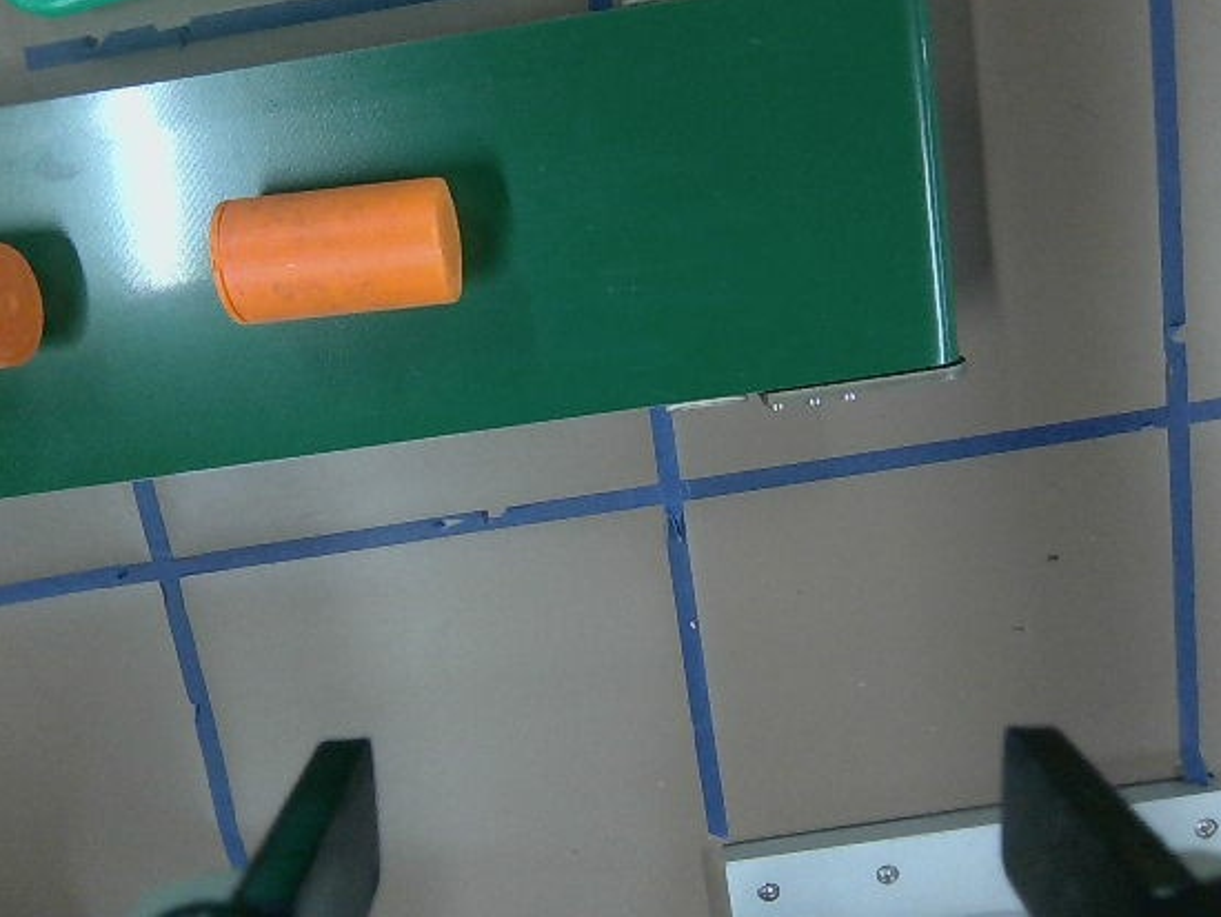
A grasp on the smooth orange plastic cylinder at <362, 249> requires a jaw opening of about 0.04 m.
